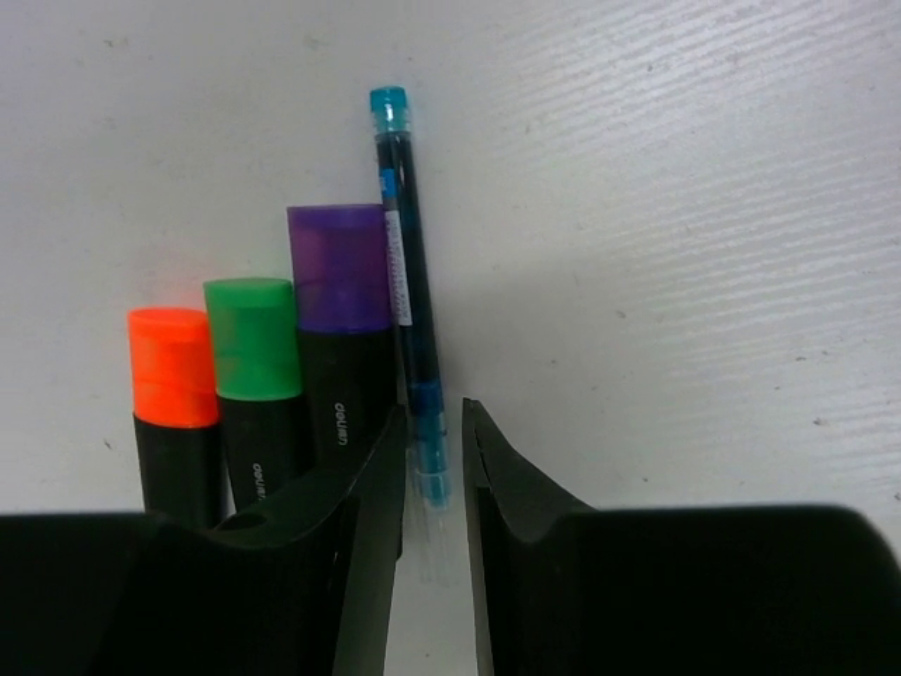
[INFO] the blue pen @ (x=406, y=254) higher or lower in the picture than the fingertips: higher
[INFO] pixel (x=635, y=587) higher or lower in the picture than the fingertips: lower
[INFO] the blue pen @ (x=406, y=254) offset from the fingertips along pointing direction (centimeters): 3
